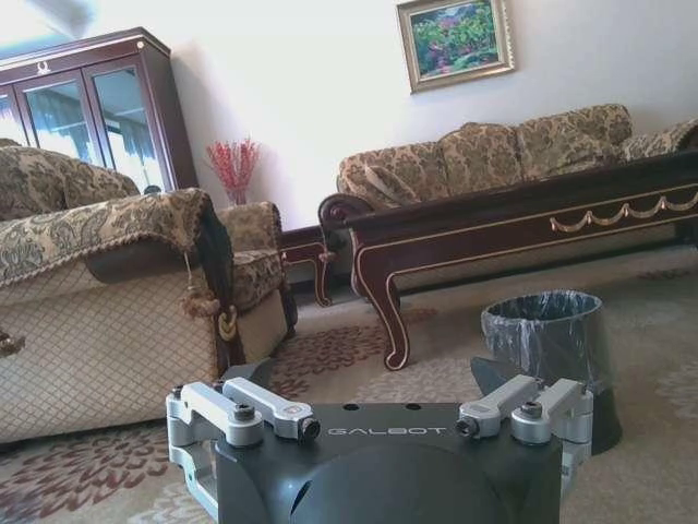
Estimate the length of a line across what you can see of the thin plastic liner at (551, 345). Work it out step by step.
Real size: about 19.8 cm
Edges: (493, 355), (606, 337)
Size in pixels = sqrt((606 - 493)^2 + (355 - 337)^2) = 114 px
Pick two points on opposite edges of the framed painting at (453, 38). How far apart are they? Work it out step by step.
Real size: about 77.2 cm
Edges: (405, 48), (509, 28)
Size in pixels = sqrt((509 - 405)^2 + (48 - 28)^2) = 106 px
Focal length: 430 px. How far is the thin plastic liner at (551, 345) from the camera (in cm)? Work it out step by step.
Distance = focal length * real size / size in pixels = 430 * 19.8 / 114 = 74.7 cm
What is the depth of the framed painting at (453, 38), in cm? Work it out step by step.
Distance = focal length * real size / size in pixels = 430 * 77.2 / 106 = 313.2 cm
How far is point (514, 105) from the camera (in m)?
3.226
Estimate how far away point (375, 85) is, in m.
3.272
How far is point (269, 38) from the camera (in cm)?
327.5
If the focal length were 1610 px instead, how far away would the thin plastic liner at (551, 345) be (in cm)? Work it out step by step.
Distance = focal length * real size / size in pixels = 1610 * 19.8 / 114 = 279.6 cm
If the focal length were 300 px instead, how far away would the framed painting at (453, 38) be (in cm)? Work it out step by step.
Distance = focal length * real size / size in pixels = 300 * 77.2 / 106 = 218.5 cm
